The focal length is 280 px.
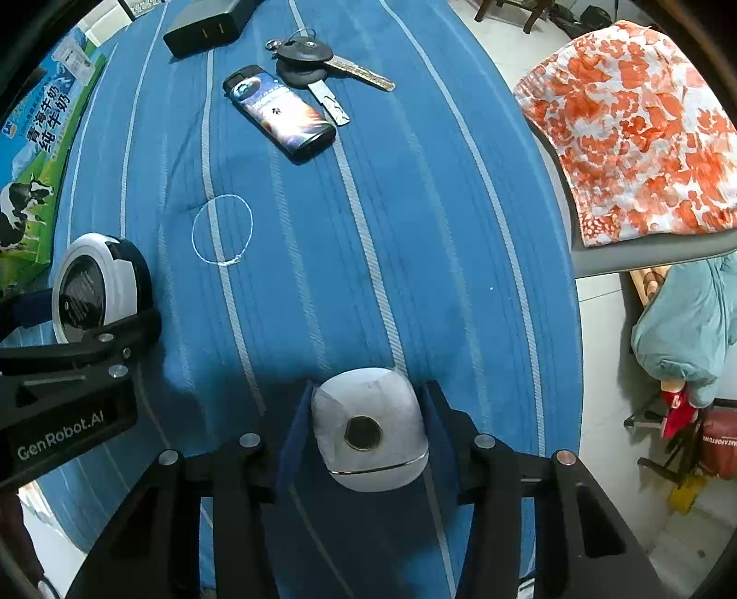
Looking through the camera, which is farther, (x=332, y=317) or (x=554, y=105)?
(x=554, y=105)

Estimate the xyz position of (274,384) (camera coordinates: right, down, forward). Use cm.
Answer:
(-4.3, 3.3, 12.3)

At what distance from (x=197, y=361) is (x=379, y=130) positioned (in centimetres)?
14.8

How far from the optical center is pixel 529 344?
0.127m

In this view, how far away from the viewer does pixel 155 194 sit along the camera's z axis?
0.388 feet

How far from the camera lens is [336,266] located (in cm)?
12.4

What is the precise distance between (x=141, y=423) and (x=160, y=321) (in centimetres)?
6.7

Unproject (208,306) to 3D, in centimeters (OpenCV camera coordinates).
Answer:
(-7.7, -0.3, 12.1)

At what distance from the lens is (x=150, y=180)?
11.8 centimetres

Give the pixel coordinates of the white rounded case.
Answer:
[369, 425]

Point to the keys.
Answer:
[318, 56]

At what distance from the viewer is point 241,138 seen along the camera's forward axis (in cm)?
12.0

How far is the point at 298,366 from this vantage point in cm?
12.3

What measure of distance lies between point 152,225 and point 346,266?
0.114 meters

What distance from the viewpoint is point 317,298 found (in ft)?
0.405

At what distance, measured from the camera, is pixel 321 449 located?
106 mm

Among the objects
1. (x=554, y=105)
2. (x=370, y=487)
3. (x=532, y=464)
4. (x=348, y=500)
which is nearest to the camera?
(x=532, y=464)

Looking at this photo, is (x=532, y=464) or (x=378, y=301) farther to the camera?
(x=378, y=301)

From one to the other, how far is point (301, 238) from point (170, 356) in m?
0.092
